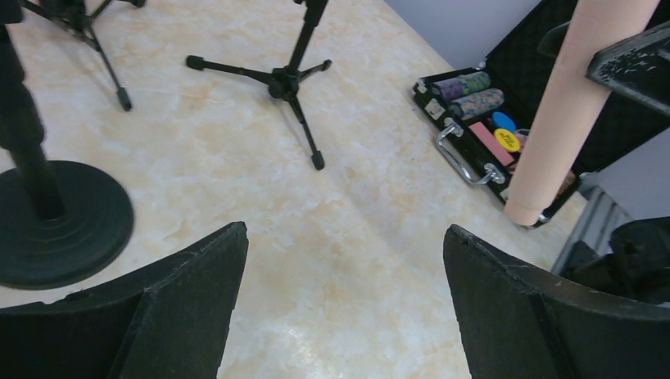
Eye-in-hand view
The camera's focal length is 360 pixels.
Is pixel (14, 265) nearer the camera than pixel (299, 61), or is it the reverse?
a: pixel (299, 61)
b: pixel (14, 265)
b
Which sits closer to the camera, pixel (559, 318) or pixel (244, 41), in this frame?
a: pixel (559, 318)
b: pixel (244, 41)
a
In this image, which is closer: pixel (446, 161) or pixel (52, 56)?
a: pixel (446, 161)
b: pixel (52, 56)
b
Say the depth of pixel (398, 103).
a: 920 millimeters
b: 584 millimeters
b
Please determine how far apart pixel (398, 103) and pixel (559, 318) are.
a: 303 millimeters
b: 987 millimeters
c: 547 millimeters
c
